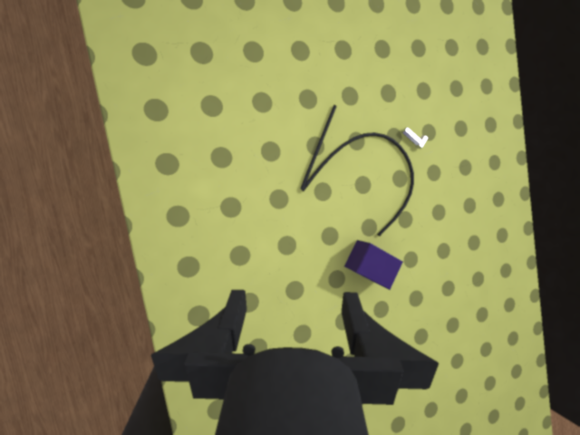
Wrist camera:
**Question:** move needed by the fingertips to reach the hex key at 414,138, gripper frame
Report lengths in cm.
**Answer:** Right by 15.3 centimetres / up by 7.1 centimetres / forward by 22.1 centimetres.

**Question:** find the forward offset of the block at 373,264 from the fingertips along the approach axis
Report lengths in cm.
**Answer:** Approx. 12.3 centimetres.

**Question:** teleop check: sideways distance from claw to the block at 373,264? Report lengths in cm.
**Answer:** Right by 9.0 centimetres.

